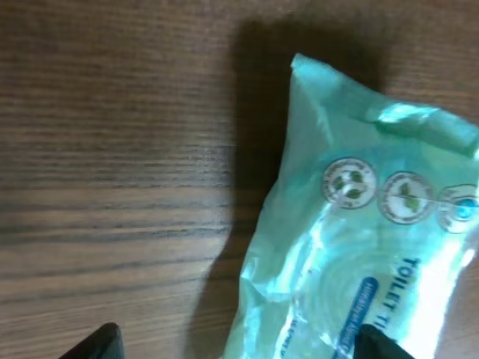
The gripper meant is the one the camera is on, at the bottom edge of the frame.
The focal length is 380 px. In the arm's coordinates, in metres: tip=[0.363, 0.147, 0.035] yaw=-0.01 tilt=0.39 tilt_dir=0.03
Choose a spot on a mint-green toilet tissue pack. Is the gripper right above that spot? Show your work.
Mint-green toilet tissue pack: at (400, 178)
Spot straight below the gripper: (186, 261)
Error right in the picture ≈ 0.057 m
Error up in the picture ≈ 0.034 m
Picture right, in the arm's axes = (cos(yaw), sin(yaw)) = (cos(-0.01), sin(-0.01)) = (1.000, -0.010)
Picture up, in the arm's axes = (-sin(yaw), cos(yaw)) = (0.010, 1.000)
Move = error right · picture right + error up · picture up = 0.057 · (1.000, -0.010) + 0.034 · (0.010, 1.000) = (0.057, 0.033) m
Goal = tip + move = (0.363, 0.147) + (0.057, 0.033) = (0.420, 0.180) m
Distance to move = √(0.057² + 0.033²) = 0.066 m
Lined up (within 0.02 m)? 0.066 ≥ 0.02, so no
